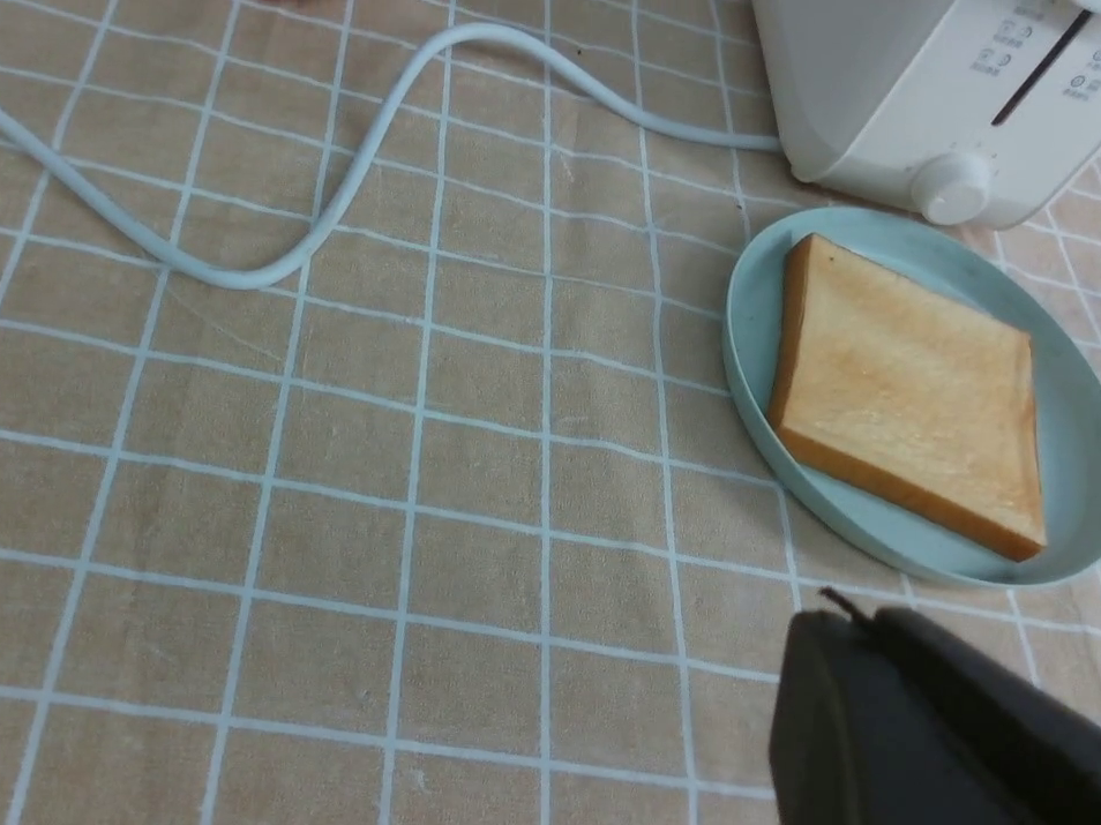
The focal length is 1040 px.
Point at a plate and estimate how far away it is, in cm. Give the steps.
Pixel: (1086, 455)
Endpoints: (744, 248), (1098, 560)
Span in the image = √((1098 − 744)² + (560 − 248)²) = 472 px
Actual span ≈ 18.5 cm
Distance from the camera = focal length × actual span ÷ span in the image = 1040 × 18.5 ÷ 472 = 40.8 cm
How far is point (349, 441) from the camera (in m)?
0.355
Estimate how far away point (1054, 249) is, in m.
0.530
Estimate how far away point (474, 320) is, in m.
0.405
